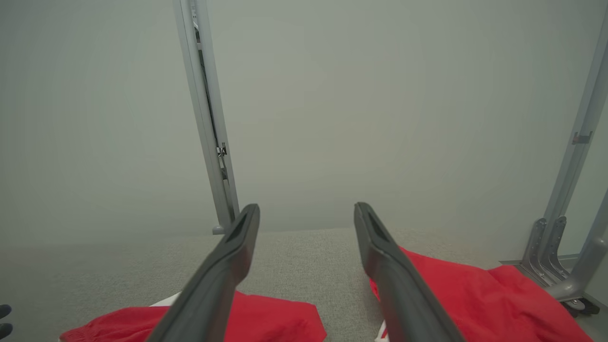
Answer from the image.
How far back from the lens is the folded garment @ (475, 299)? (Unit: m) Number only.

0.236

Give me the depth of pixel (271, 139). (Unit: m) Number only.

0.656

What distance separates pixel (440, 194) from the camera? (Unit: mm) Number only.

694

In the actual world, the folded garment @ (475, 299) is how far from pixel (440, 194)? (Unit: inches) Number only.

20.5

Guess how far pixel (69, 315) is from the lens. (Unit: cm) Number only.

26.4

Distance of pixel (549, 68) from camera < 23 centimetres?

no

